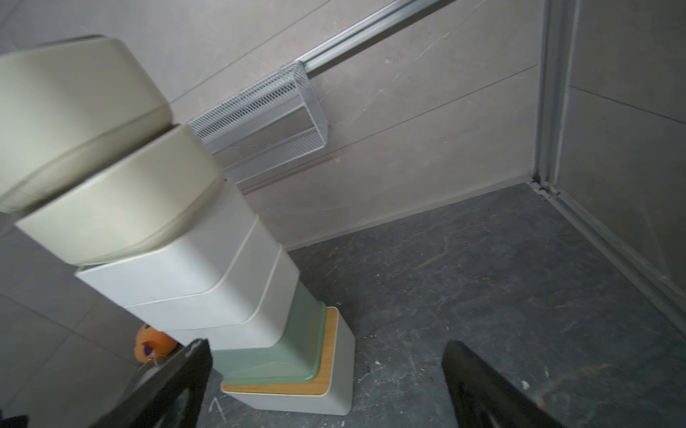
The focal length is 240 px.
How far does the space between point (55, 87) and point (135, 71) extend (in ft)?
0.23

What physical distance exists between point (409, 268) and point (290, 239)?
395mm

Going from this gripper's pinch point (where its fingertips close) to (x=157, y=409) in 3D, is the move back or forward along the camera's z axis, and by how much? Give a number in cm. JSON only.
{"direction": "back", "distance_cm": 3.2}

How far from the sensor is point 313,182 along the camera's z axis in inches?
25.70

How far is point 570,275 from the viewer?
40.3 cm

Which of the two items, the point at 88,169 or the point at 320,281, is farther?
the point at 320,281

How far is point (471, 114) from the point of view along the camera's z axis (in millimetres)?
521

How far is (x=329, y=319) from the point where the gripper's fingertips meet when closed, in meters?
0.34

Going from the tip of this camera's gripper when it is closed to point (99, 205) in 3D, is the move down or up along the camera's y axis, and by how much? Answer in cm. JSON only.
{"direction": "up", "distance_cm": 5.7}

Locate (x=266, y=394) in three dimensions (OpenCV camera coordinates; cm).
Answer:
(-9.8, 25.8, 36.9)

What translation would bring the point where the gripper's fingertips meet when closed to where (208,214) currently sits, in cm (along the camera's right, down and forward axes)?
(-12.5, -5.0, 15.1)

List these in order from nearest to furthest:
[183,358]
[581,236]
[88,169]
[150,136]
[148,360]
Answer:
1. [183,358]
2. [88,169]
3. [150,136]
4. [581,236]
5. [148,360]

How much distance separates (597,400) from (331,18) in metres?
0.66

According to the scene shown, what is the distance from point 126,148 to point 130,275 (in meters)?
0.12

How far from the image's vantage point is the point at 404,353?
422 millimetres

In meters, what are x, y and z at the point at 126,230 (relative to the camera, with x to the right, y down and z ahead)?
(-0.162, 0.012, 0.191)

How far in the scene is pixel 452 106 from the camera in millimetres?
514

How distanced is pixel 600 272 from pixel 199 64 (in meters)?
0.82

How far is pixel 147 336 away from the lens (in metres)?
0.63

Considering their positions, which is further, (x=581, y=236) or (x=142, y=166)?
(x=581, y=236)

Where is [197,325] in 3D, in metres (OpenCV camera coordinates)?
(-0.160, 0.124, 0.288)

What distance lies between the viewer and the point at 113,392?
2.228ft

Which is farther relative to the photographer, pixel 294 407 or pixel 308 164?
pixel 308 164

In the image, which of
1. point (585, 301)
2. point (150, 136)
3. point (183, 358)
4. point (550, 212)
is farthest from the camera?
point (550, 212)

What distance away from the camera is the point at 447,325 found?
0.42 m

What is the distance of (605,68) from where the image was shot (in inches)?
15.13

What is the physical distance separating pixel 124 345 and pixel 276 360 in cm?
71.8
